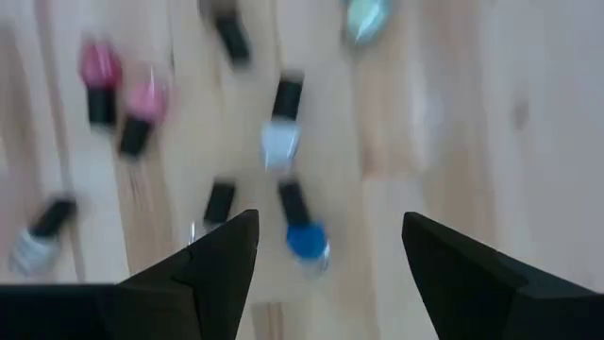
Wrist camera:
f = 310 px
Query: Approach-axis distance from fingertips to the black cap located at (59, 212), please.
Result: ~10.7 cm
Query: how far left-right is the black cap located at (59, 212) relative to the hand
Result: left by 19.2 cm
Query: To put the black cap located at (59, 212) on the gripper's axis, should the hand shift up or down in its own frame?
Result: down
